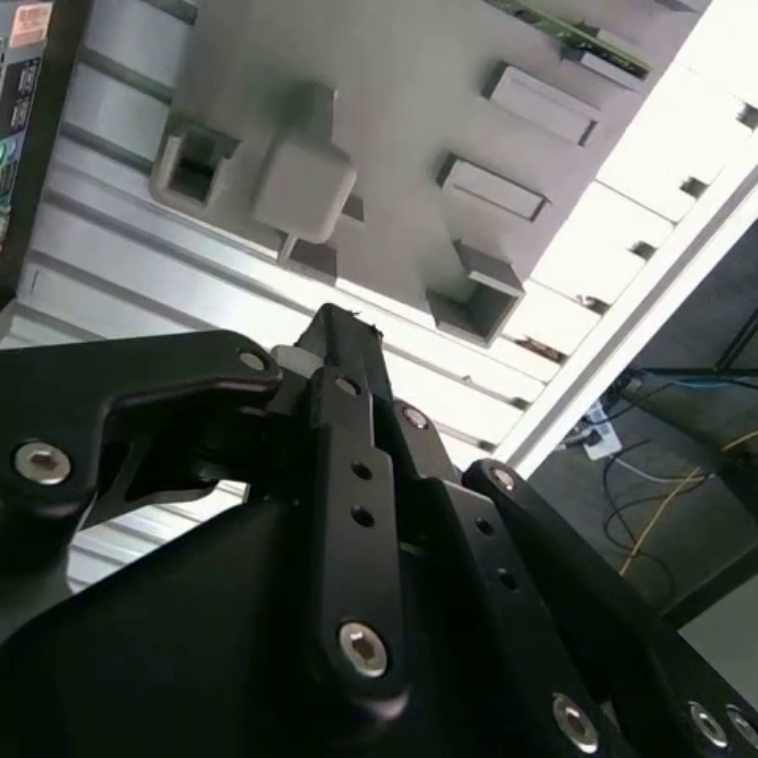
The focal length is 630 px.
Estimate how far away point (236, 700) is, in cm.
6.2
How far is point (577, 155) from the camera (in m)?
0.320
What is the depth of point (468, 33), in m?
0.294
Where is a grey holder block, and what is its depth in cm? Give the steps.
Location: (477, 319)
Edge pixels: (453, 335), (496, 258)
Apparent size = √((496 - 453)² + (335 - 258)²) = 88 px
True size ≈ 4.9 cm
Distance = focal length · true size / apparent size = 630 · 4.9 / 88 = 35.1 cm
